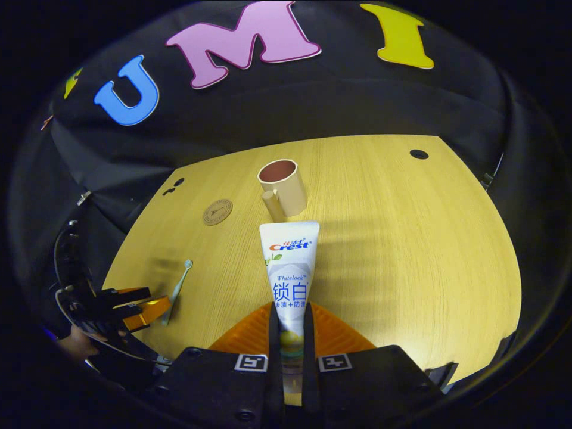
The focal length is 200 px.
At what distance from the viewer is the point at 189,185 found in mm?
659

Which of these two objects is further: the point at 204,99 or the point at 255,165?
the point at 255,165

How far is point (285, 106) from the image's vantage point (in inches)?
18.57

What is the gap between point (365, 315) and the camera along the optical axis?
0.715ft

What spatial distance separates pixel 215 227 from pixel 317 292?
0.968 feet

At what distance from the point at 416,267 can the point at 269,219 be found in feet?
1.002

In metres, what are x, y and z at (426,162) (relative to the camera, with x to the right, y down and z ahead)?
(0.369, -0.158, 0.390)

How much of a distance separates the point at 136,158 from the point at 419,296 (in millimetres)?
1102

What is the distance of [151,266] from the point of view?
0.409 metres

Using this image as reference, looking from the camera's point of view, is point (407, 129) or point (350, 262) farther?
point (407, 129)

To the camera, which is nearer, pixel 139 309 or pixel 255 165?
pixel 139 309

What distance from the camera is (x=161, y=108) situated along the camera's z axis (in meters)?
0.442

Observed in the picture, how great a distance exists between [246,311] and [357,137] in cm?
62.4

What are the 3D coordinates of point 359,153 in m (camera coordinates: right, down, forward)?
(0.208, -0.199, 0.494)

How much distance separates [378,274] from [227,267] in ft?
0.883

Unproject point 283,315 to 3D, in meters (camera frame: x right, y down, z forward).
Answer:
(-0.002, 0.078, 0.115)

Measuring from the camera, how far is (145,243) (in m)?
0.492

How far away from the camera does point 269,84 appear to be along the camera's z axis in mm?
399

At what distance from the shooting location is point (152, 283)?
1.196 ft

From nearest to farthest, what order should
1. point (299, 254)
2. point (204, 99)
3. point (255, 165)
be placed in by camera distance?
point (299, 254) < point (204, 99) < point (255, 165)

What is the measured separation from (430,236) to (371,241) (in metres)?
0.113

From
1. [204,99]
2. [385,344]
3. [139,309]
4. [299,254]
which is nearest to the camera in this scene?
[299,254]

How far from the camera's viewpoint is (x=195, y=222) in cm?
48.0
